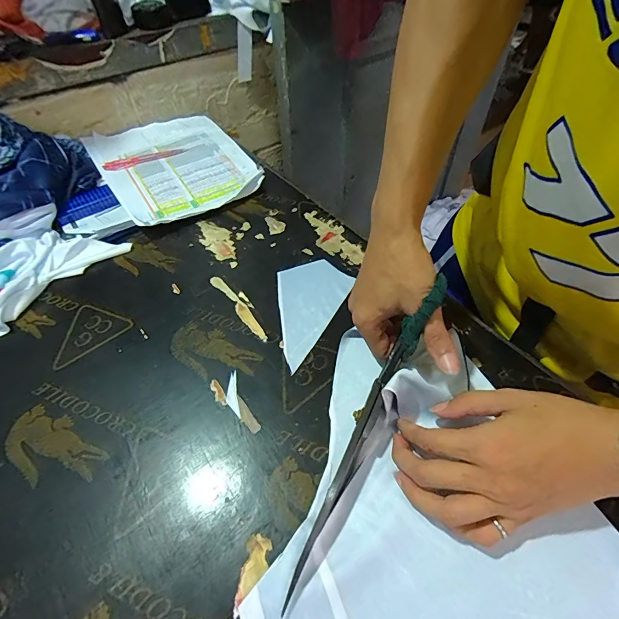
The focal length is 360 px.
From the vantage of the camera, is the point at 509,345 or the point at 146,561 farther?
the point at 509,345

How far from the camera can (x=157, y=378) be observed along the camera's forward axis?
383mm

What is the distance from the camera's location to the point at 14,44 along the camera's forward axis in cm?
53.2

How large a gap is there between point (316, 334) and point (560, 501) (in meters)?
0.253

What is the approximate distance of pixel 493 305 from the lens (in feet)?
1.478

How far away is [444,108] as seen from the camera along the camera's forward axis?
0.280m

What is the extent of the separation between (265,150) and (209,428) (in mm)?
727

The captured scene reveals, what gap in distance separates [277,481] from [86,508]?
160 millimetres

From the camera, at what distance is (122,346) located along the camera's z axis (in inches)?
16.19

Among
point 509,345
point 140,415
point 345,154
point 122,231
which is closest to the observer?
point 140,415

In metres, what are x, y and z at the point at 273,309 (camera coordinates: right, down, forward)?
(-0.043, 0.000, 0.433)

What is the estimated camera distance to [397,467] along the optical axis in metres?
0.309

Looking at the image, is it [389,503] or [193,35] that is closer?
[389,503]

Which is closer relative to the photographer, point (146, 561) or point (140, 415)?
point (146, 561)

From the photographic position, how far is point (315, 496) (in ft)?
0.996

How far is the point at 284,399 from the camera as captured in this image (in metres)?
0.363

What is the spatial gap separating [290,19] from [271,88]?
16.6 centimetres

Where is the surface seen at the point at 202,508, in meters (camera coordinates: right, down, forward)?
(-0.090, 0.168, 0.303)

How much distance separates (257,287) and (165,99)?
0.467 meters

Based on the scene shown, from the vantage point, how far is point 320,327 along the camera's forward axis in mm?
413

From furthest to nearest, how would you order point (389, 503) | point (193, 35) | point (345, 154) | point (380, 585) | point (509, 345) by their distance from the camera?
point (345, 154) > point (193, 35) > point (509, 345) > point (389, 503) > point (380, 585)

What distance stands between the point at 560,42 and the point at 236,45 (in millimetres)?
636

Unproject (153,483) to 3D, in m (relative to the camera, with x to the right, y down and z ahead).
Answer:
(-0.137, 0.152, 0.315)
